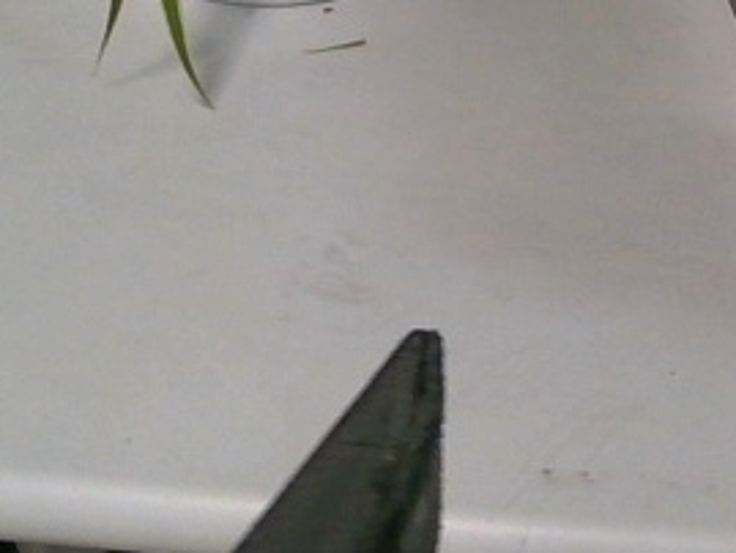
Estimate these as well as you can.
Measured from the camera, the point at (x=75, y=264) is 40 centimetres away.
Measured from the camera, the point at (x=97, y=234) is 41 centimetres away.
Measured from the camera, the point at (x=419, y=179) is 44 centimetres away.
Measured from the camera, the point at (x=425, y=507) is 9 centimetres away.
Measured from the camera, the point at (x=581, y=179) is 44 centimetres away.
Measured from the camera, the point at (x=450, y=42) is 53 centimetres away.
